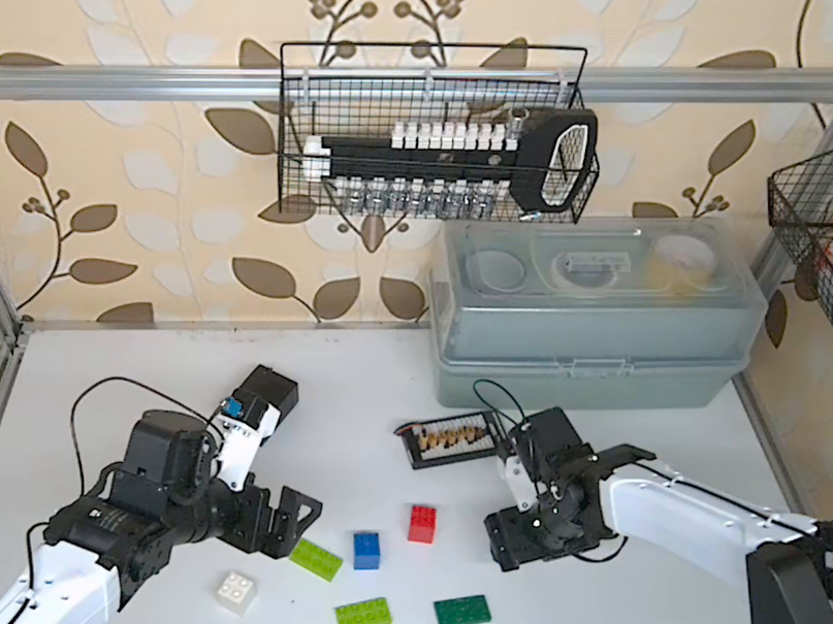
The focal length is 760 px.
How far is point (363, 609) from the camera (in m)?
0.930
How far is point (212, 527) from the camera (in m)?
0.694
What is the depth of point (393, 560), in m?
0.973
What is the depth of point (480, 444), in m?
1.063
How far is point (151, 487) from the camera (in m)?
0.623
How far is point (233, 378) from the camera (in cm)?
111.0
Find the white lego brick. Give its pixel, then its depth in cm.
(235, 592), 90.4 cm
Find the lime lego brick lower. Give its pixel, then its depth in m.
(362, 616), 0.916 m
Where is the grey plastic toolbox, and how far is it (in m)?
(525, 312), 0.960 m
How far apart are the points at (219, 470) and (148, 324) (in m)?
0.610
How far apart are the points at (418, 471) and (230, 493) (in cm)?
40.4
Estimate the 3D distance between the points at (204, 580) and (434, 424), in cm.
38.7
